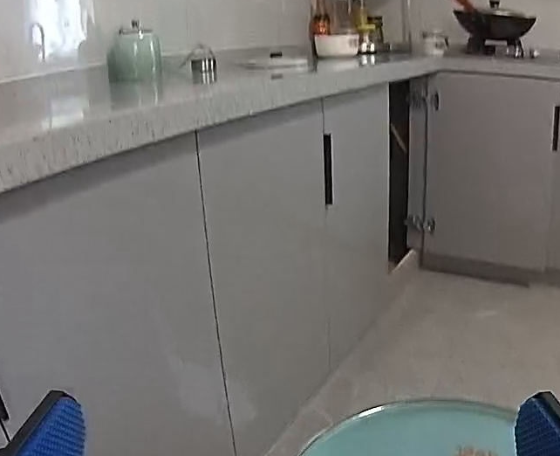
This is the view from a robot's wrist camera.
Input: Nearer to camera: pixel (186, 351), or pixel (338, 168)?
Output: pixel (186, 351)
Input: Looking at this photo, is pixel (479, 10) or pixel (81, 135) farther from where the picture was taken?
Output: pixel (479, 10)
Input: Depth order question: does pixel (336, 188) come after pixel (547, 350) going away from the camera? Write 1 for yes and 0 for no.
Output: 0
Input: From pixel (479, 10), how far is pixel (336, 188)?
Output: ~1.041 metres
